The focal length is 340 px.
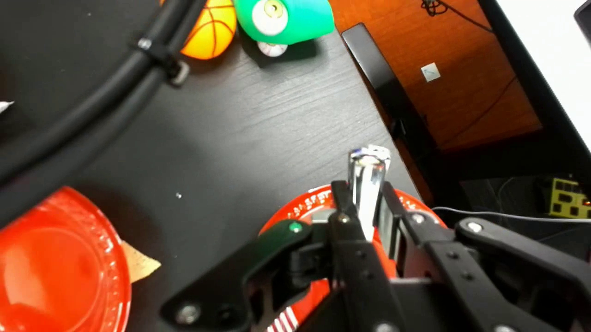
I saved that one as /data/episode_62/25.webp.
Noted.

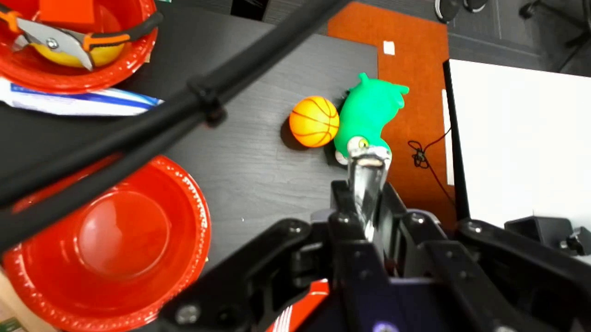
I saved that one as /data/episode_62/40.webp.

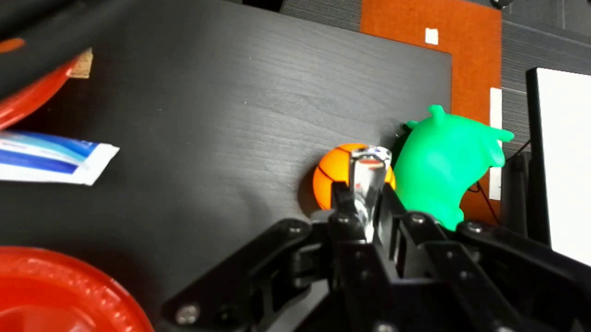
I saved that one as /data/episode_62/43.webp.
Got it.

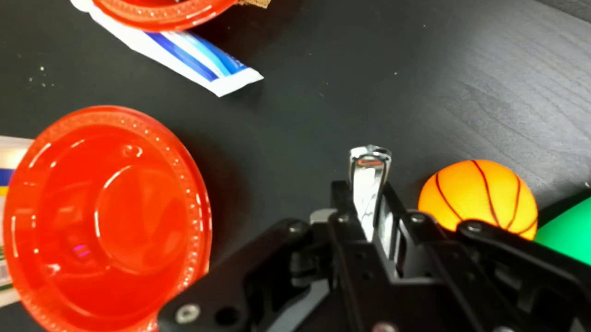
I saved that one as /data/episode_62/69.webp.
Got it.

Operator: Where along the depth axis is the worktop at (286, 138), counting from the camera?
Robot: 0.268 m
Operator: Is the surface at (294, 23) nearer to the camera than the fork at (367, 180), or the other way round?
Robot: the fork at (367, 180)
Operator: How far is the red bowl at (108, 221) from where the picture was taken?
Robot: 0.299 m
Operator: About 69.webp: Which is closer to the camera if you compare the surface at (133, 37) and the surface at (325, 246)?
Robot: the surface at (325, 246)
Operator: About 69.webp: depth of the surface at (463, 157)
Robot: 0.239 m
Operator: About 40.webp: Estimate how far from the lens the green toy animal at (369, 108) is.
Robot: 0.439 m
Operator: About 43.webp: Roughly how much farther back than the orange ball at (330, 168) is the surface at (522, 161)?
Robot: 0.425 m
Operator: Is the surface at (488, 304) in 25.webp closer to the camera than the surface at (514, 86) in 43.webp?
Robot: yes
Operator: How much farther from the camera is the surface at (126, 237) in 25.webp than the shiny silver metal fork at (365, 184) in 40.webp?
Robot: 0.140 m
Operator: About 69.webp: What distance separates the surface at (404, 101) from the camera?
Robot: 0.249 m
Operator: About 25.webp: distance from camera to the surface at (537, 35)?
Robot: 0.437 m
